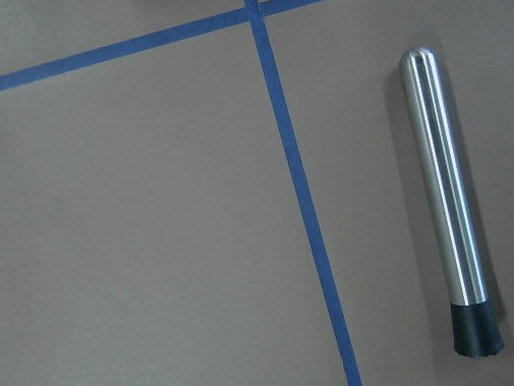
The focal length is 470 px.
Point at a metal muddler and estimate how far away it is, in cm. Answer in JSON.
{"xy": [476, 337], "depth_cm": 32.0}
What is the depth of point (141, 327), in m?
0.341
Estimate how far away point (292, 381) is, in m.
0.343
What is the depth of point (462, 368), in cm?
34.1
